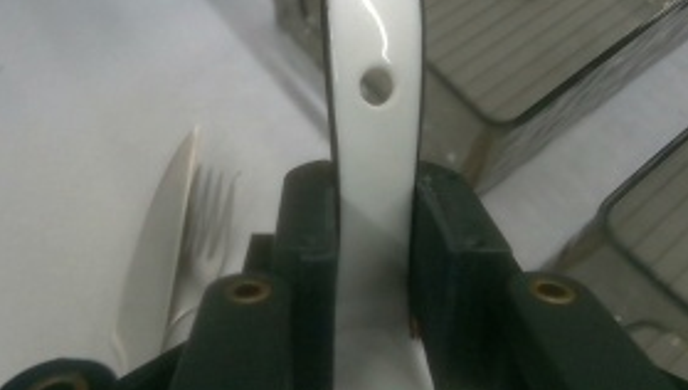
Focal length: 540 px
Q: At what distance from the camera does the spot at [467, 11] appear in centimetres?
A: The spot at [467, 11] sits 29.9 cm from the camera.
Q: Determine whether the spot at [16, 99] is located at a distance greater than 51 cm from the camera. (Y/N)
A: N
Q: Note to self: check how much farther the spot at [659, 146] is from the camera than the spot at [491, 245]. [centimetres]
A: Along the optical axis, the spot at [659, 146] is offset behind the spot at [491, 245] by 19.7 cm.
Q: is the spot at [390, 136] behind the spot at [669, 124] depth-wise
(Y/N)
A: N
